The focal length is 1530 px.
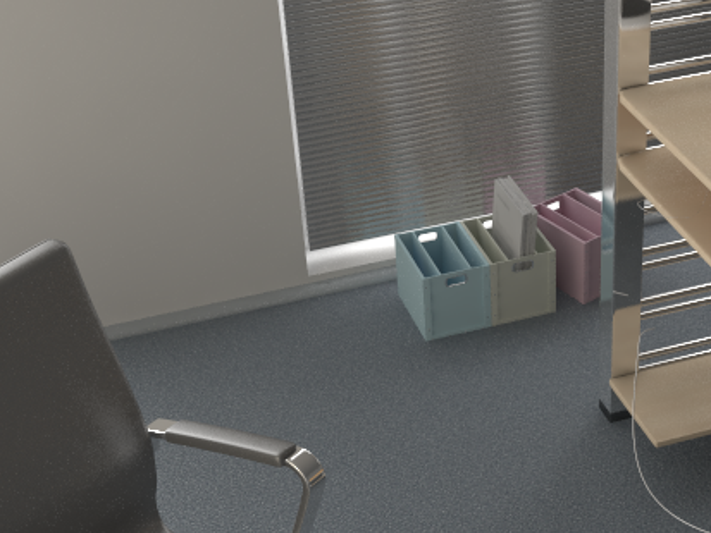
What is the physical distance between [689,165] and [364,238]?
1541 millimetres

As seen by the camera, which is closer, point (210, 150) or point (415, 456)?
point (415, 456)

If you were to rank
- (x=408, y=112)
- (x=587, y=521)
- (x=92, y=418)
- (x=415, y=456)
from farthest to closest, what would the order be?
(x=408, y=112), (x=415, y=456), (x=587, y=521), (x=92, y=418)

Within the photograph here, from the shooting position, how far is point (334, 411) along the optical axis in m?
3.79

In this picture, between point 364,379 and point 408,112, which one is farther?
point 408,112

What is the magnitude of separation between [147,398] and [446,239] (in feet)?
2.94

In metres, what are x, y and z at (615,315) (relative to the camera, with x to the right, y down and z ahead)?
(0.60, 0.11, 3.49)

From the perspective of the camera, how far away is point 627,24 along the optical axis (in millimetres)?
3120

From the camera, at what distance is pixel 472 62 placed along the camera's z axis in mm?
4131

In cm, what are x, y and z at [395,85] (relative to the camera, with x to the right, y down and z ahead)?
(11, -48, 410)

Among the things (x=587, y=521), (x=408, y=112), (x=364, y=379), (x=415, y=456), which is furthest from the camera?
(x=408, y=112)

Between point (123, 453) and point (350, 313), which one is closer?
point (123, 453)

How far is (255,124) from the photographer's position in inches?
156

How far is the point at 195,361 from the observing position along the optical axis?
13.2ft

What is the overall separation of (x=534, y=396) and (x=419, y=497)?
467 millimetres

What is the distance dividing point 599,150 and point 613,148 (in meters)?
1.12

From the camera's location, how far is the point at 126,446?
2560 millimetres

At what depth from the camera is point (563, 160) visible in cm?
436

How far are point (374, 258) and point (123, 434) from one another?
5.96ft

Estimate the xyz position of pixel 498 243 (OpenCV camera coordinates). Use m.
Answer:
(0.39, -0.06, 4.13)

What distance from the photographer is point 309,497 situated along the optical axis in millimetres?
2400

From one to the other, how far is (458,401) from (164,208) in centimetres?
92

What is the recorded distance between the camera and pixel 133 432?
2568mm
